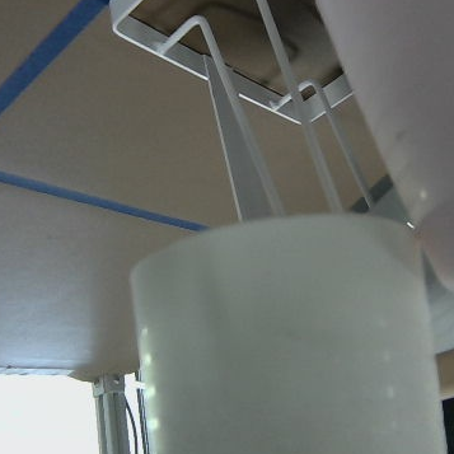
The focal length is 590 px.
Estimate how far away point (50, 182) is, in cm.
35.3
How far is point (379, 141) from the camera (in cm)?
13.1
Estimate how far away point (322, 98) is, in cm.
30.3
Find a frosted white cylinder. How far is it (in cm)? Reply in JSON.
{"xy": [289, 368], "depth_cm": 9.8}
